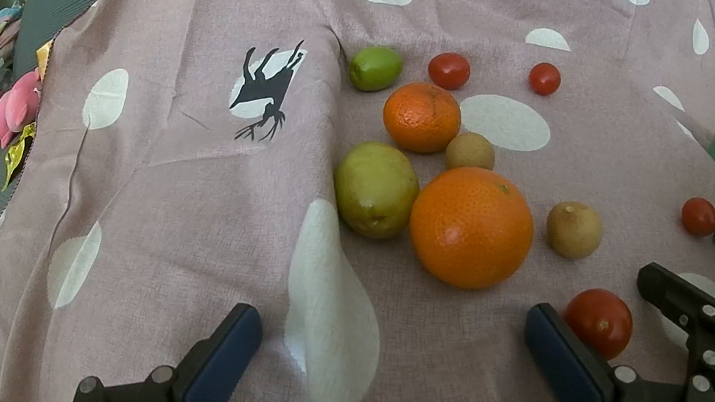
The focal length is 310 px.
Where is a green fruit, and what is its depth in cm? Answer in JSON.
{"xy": [376, 198], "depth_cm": 11.4}
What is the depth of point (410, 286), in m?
0.117
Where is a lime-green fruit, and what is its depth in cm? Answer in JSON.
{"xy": [376, 67], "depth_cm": 20.0}
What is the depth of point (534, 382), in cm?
9.1
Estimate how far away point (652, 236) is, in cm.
13.9
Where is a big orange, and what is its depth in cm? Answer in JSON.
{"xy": [471, 227], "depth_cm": 9.5}
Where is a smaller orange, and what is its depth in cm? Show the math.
Position in the image: (422, 116)
Edge pixels: (383, 118), (461, 118)
Span in pixels = 461 - 383 = 78 px
Actual span ≈ 4.0 cm
Depth = focal length * actual span / span in pixels = 310 * 4.0 / 78 = 15.9 cm
